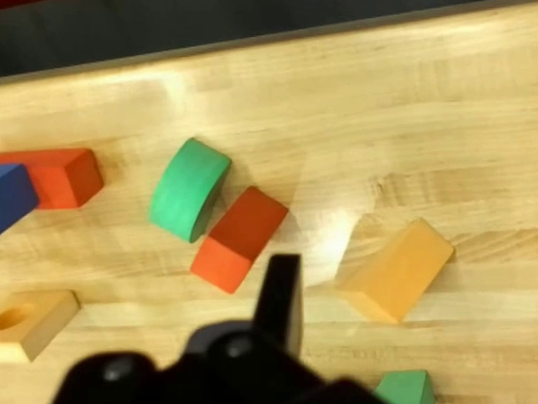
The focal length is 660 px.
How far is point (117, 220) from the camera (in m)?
0.56
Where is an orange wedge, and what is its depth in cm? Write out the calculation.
Pixel: (398, 270)
Opposite edges: (376, 252), (423, 294)
Apparent size = √((423 − 376)² + (294 − 252)²) = 63 px
Real size ≈ 4.7 cm
Distance from the camera = focal length × real size ÷ apparent size = 660 × 4.7 ÷ 63 = 49.2 cm
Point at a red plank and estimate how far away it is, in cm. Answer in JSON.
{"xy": [71, 176], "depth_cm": 50.8}
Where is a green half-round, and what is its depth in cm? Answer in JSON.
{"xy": [191, 191], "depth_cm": 48.6}
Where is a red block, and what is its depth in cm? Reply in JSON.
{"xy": [239, 239], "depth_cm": 46.3}
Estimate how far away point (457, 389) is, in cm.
56.1
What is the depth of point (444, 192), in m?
0.48
